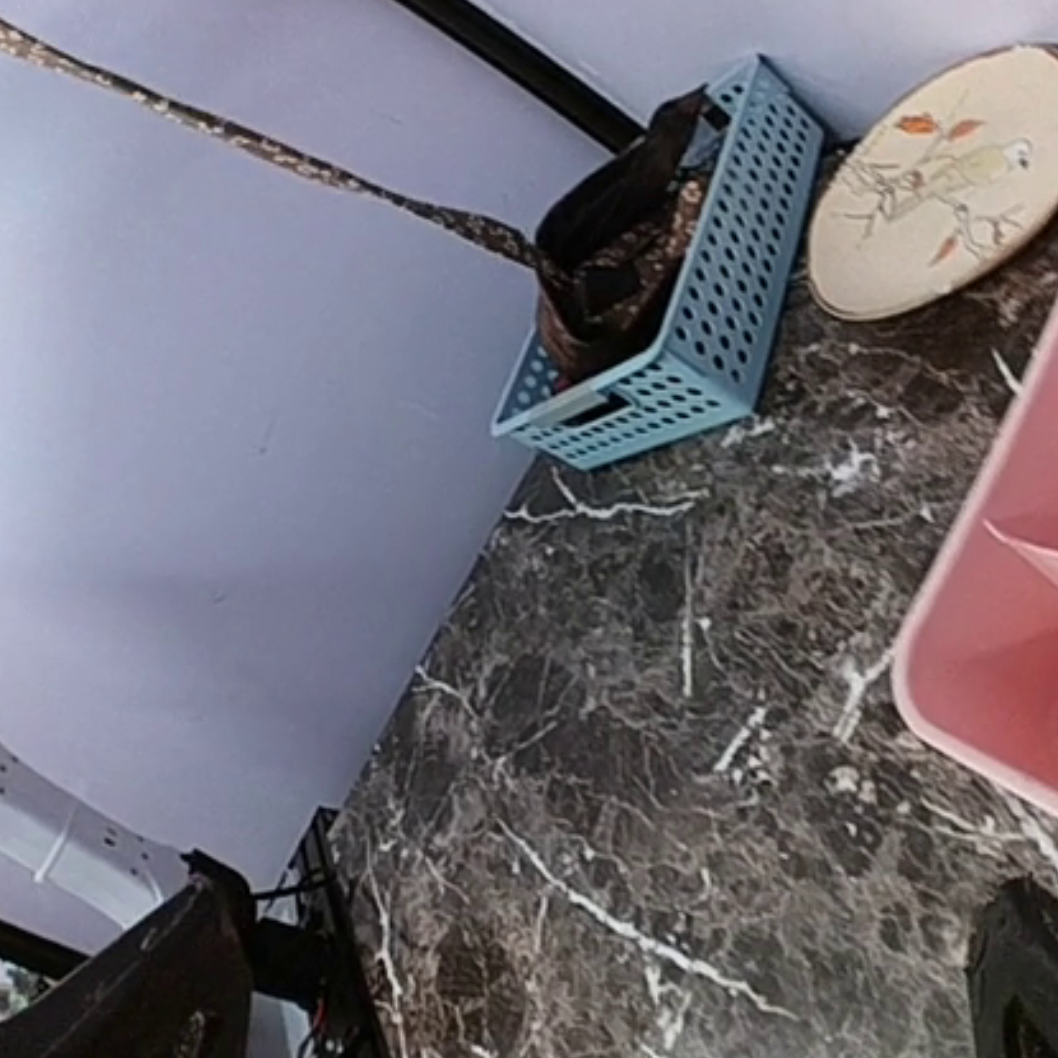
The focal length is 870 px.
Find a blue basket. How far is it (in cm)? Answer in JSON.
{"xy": [694, 383], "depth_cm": 50.5}
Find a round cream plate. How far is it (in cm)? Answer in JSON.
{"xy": [967, 166], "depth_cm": 43.5}
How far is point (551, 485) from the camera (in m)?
0.719
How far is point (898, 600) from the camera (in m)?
0.359
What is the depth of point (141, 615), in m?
0.704
